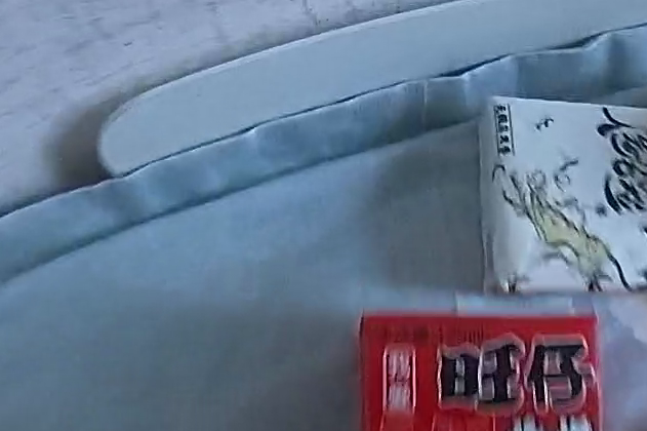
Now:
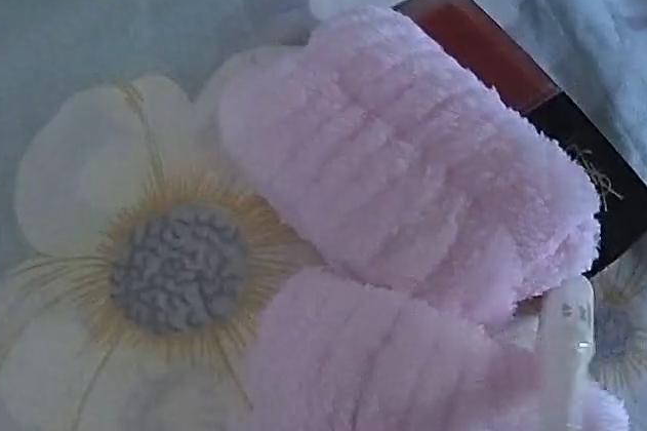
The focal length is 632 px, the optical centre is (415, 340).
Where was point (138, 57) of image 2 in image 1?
hidden
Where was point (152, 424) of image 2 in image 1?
out of view
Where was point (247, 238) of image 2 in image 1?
out of view
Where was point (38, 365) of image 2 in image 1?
out of view
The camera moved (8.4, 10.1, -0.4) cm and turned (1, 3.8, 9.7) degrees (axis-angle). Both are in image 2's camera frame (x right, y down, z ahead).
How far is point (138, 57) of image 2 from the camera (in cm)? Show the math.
Same point in image 1: hidden, so can't triangulate
Depth by eye ≈ 16.1 cm
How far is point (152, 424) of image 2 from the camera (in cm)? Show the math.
Same point in image 1: out of view, so can't triangulate
Depth by eye ≈ 14.5 cm
